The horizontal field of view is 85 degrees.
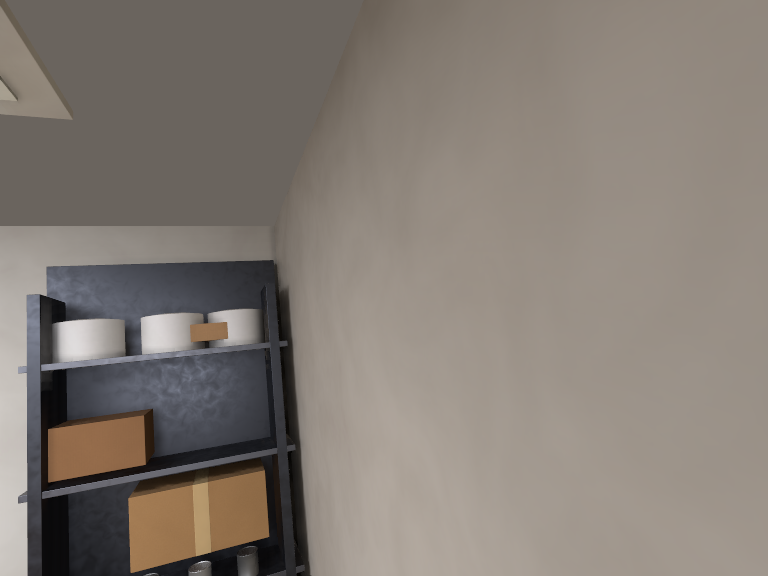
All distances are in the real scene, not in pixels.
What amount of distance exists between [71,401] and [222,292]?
3.049ft

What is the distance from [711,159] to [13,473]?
9.799ft

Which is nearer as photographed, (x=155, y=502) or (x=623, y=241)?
(x=623, y=241)

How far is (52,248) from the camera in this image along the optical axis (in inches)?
91.80

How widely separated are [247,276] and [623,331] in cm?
243.7

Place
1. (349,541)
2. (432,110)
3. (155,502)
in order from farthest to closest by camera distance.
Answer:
(155,502) → (349,541) → (432,110)

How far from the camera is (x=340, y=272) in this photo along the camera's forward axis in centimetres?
133.3

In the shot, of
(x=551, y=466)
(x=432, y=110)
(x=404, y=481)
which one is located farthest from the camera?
(x=404, y=481)

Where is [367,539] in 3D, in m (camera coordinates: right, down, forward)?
(-0.048, 0.730, 1.218)

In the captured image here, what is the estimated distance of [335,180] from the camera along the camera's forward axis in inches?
52.34

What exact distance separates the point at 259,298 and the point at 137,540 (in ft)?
4.391

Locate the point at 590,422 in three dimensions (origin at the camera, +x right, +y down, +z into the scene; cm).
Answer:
(22.1, 14.4, 44.8)

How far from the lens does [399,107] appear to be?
854mm

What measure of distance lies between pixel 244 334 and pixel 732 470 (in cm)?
218.0

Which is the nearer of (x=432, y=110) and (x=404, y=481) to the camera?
(x=432, y=110)

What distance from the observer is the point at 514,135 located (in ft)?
1.757

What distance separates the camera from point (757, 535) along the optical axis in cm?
31.1

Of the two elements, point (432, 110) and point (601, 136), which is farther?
point (432, 110)

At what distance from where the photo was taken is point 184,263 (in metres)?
2.474

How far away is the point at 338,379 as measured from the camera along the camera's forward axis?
4.688ft

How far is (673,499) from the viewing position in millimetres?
368

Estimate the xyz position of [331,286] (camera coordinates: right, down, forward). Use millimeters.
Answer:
(-181, -5, 1449)

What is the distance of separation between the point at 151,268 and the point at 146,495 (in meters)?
1.192
